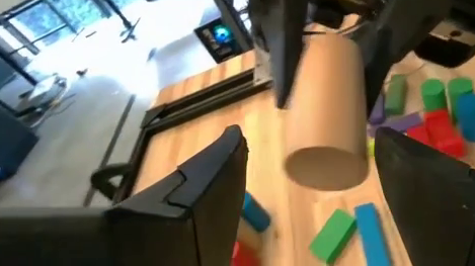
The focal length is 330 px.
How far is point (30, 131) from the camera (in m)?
3.309
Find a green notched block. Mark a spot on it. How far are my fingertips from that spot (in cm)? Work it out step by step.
Where the fingertips would meet: pixel (311, 144), depth ≈ 11.0 cm
Green notched block: pixel (330, 241), depth ≈ 38.5 cm
Forward = object depth - fingertip depth = 38.5 - 11.0 = 27.5 cm
Right of the fingertips ≈ 4.9 cm
Down from the fingertips ≈ 16.3 cm
Straight-line distance = sqrt(forward^2 + right^2 + down^2) = sqrt(27.5^2 + 4.9^2 + 16.3^2) = 32.3 cm
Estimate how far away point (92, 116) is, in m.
3.158
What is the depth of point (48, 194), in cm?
246.5
